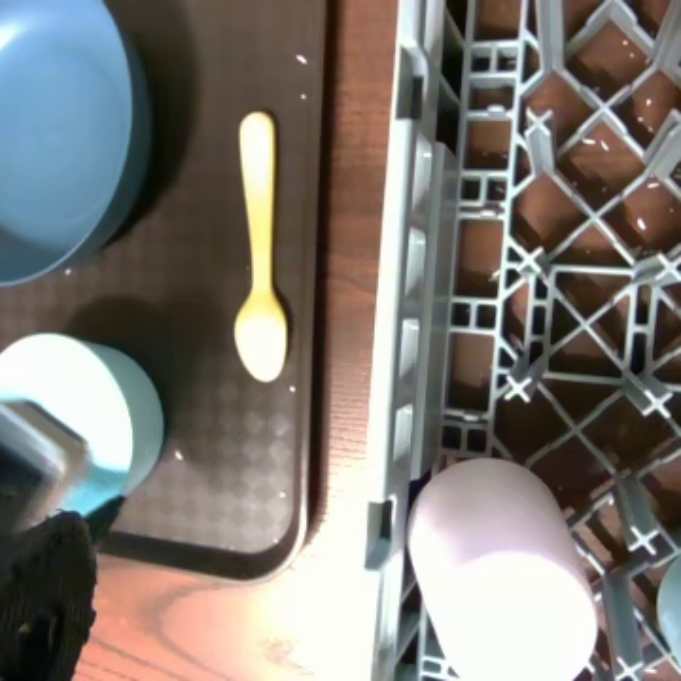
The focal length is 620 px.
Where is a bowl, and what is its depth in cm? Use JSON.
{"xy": [14, 103], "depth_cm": 42.2}
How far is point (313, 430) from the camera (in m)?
0.371
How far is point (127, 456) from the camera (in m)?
0.357
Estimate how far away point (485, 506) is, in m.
0.249
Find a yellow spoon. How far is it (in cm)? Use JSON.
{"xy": [261, 328], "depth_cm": 37.0}
